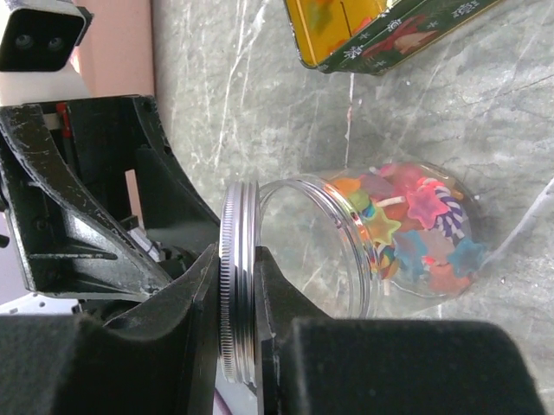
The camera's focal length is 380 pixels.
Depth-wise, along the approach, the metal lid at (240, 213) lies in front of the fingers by 0.7 cm.
